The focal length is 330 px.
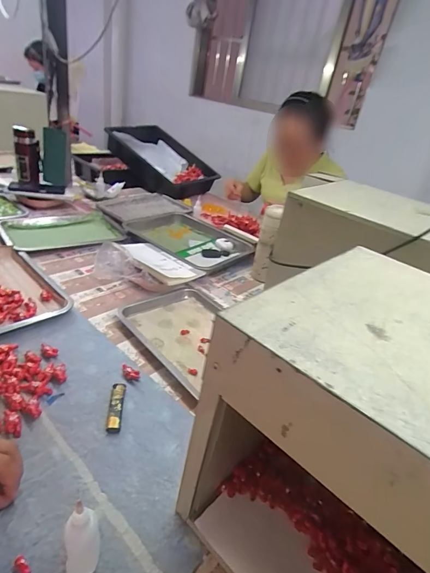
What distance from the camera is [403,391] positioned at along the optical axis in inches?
8.23

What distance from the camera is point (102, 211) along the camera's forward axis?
1.104 m

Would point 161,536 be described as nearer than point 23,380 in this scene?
Yes

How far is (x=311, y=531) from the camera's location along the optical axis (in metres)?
0.373

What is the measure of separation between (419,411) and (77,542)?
316 millimetres

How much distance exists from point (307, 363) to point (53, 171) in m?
1.325

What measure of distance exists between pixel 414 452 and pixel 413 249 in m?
0.440

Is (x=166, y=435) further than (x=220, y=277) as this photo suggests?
No

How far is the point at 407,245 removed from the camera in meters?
0.536

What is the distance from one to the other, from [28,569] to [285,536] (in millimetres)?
263

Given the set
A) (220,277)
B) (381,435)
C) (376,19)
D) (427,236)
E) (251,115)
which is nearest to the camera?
(381,435)

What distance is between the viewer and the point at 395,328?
0.902 ft

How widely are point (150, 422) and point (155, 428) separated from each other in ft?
0.039

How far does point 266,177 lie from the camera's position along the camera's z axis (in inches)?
52.96

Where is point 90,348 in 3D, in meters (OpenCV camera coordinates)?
(-0.218, 0.110, 0.583)

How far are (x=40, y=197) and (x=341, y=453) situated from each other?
45.45 inches

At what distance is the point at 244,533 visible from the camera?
371 millimetres

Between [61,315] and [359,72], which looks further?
[359,72]

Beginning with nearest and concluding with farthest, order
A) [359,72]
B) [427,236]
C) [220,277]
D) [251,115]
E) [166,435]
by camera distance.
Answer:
[166,435]
[427,236]
[220,277]
[359,72]
[251,115]

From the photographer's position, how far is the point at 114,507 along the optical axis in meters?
0.380

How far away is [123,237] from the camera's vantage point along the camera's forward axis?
3.237 feet

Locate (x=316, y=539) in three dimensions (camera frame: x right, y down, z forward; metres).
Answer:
(0.112, 0.279, 0.366)

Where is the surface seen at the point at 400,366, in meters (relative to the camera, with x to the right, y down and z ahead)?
(0.128, 0.055, 0.229)
